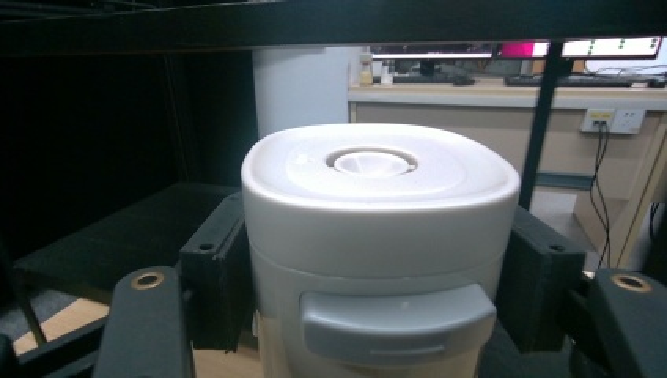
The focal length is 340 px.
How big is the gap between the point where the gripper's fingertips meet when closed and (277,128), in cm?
169.1

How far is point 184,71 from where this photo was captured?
149.9 cm

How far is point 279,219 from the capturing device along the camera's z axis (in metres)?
0.065

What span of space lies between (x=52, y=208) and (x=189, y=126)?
2.018 ft

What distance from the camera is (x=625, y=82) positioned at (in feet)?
4.274

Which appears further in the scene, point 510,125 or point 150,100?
point 150,100

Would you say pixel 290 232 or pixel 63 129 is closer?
pixel 290 232

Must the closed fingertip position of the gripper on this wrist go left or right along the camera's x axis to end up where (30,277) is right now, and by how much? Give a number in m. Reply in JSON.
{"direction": "left", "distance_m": 0.476}

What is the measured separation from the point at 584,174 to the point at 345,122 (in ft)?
3.337

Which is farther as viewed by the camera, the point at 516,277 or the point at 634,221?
the point at 634,221

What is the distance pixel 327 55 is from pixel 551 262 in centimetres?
158.7

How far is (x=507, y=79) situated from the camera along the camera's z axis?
1508 millimetres

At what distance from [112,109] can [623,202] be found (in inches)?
85.62

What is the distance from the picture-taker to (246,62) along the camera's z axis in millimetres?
1480

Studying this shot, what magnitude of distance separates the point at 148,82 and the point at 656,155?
2071 millimetres

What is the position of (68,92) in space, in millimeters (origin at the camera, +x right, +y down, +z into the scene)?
(-1030, -376, 1322)

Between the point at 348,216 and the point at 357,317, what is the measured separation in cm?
1.8

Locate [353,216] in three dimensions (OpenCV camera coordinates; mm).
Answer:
(4, 5, 60)

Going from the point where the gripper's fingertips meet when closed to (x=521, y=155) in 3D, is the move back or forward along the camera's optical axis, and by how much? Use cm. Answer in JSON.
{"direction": "forward", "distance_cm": 130.5}

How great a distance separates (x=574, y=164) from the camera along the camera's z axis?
53.67 inches

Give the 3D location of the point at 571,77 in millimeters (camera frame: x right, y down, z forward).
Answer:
(1034, -479, 1468)

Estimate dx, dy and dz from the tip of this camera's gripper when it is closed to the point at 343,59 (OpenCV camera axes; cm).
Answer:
(3.9, -58.0, 140.1)

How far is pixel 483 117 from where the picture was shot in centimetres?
141.2

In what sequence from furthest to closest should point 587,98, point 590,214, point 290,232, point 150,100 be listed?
1. point 150,100
2. point 590,214
3. point 587,98
4. point 290,232

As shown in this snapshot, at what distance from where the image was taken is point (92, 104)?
142.0 cm

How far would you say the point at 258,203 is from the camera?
0.067 m

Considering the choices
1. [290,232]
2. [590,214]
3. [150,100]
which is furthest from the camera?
[150,100]
